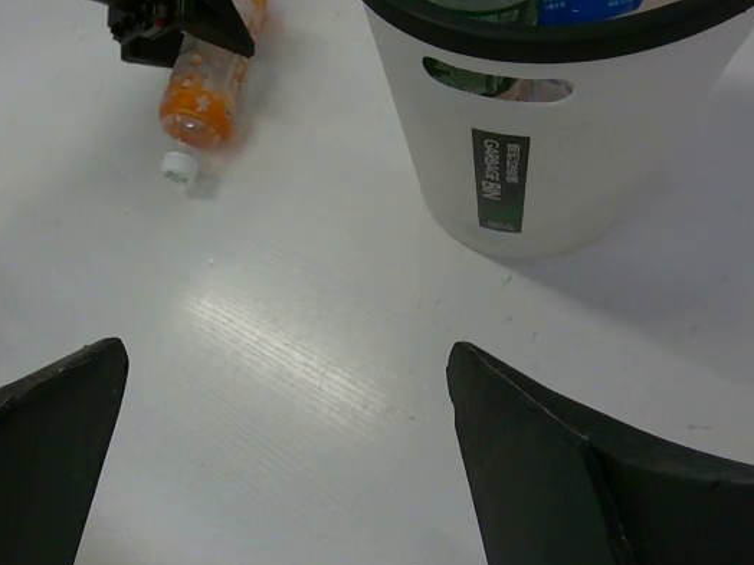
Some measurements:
> Scanning the photo from its left edge to its right, does the centre come after or before the bin at (573, 160)?
(A) after
(B) before
B
> Would taping a card over the left half of the image leave the bin at (573, 160) mostly uncovered?
(A) no
(B) yes
B
